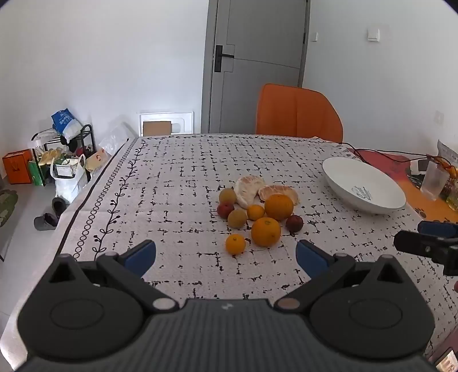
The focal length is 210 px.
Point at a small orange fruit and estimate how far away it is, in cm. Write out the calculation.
Location: (266, 230)
Opposite edges: (251, 232), (280, 232)
Apparent size = 280 − 251 = 29 px
True size ≈ 3.7 cm
Distance from the camera = focal length × true size / apparent size = 210 × 3.7 / 29 = 26.8 cm
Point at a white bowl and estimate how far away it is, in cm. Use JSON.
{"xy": [360, 184], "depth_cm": 42.7}
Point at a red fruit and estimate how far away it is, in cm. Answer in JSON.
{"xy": [225, 208], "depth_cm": 30.5}
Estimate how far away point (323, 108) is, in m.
0.913
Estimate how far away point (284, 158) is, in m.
0.503
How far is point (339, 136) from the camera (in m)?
0.907
